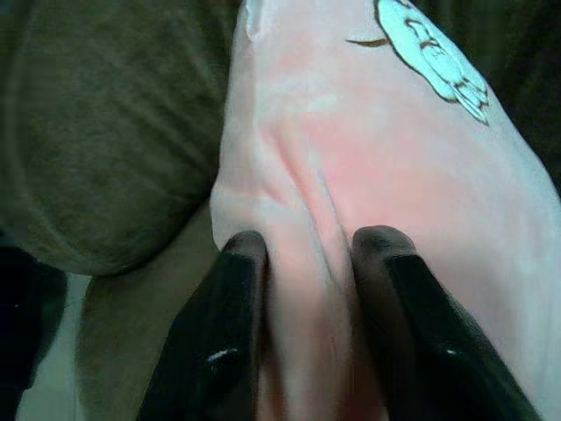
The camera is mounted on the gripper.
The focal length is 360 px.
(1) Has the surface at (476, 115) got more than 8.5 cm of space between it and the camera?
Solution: Yes
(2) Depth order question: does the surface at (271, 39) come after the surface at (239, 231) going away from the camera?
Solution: Yes
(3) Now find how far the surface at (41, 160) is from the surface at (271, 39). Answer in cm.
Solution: 30.3 cm
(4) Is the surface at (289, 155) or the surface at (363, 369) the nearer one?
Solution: The surface at (363, 369)
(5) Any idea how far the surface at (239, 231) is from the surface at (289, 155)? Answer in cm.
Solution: 3.1 cm
